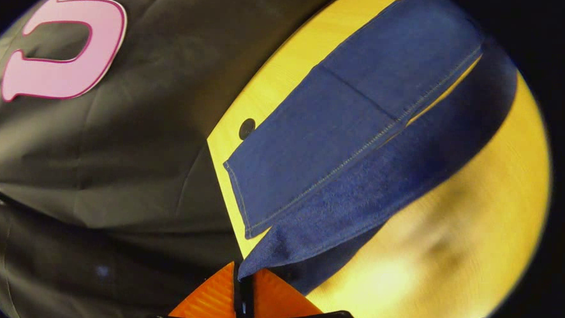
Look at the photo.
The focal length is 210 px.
Input: Need the camera-distance difference: the spot at pixel (x=248, y=108) minus the spot at pixel (x=342, y=276). Use millimetres. No need to be exact.
Output: 209 millimetres.
Input: From where the camera sits, does the spot at pixel (x=356, y=171) lie nearer than the spot at pixel (x=339, y=77)?
Output: Yes.
Input: The spot at pixel (x=335, y=140) — depth? Use millimetres. No need to be exact.
Output: 268 millimetres.
Input: For the spot at pixel (x=115, y=237) and the spot at pixel (x=119, y=46), whose distance to the camera is larger?
Output: The spot at pixel (x=115, y=237).
Input: Report the point-to-point distance between the spot at pixel (x=119, y=46) and the spot at pixel (x=342, y=276). Use millimetres. No need to be exact.
Output: 470 millimetres.
